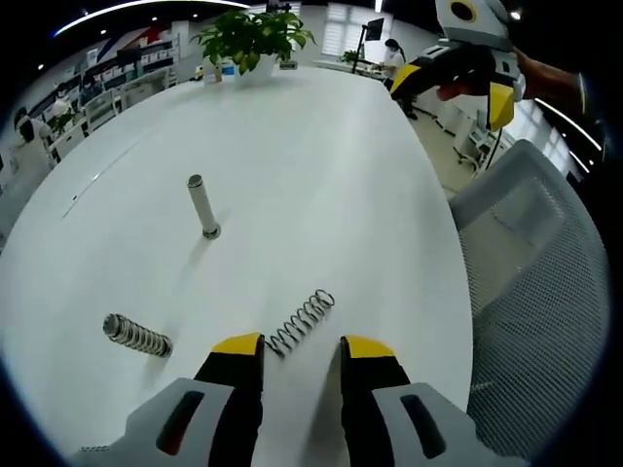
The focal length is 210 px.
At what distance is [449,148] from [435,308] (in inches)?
148.04

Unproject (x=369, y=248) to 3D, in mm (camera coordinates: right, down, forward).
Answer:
(55, 6, 173)

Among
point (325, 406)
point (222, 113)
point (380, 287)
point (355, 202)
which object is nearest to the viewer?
point (325, 406)

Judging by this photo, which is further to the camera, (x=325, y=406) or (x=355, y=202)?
(x=355, y=202)

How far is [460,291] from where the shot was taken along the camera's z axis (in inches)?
6.03

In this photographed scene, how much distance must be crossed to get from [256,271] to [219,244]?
4.1 centimetres

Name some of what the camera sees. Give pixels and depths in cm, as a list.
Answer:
- loose spring [303, 322]: 13.0 cm

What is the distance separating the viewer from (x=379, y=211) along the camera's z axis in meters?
0.20

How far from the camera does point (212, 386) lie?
0.06 metres

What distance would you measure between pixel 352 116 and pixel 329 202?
1.048 feet

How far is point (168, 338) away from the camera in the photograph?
109mm

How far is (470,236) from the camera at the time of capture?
0.666ft

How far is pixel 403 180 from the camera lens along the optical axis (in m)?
0.25

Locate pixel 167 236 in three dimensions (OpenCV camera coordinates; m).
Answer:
(-0.127, -0.005, 0.159)

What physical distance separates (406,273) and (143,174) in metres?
0.34

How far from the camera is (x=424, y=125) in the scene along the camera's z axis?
318.7 cm

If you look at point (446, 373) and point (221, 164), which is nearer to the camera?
point (446, 373)

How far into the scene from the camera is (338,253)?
0.17 metres
